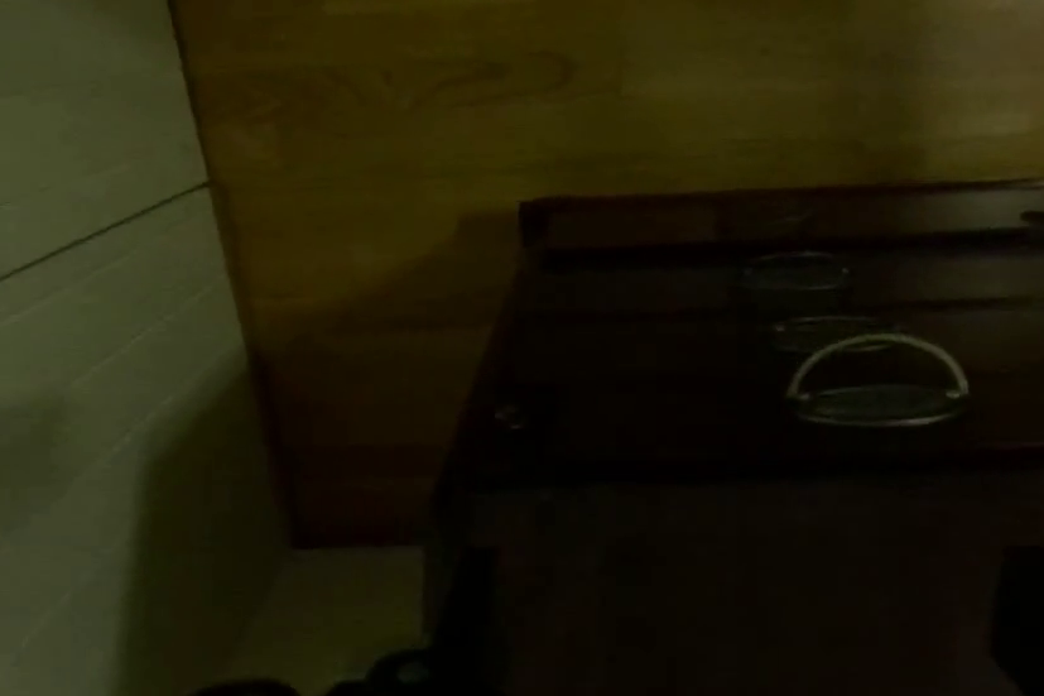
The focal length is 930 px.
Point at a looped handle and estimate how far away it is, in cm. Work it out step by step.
Location: (859, 406)
Opposite edges: (790, 379), (967, 379)
Span in pixels = 967 - 790 = 177 px
Physical span ≈ 10.4 cm
Distance from the camera = focal length * physical span / span in pixels = 930 * 10.4 / 177 = 54.6 cm
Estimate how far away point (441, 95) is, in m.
1.148
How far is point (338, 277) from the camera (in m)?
1.260
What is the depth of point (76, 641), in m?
0.855
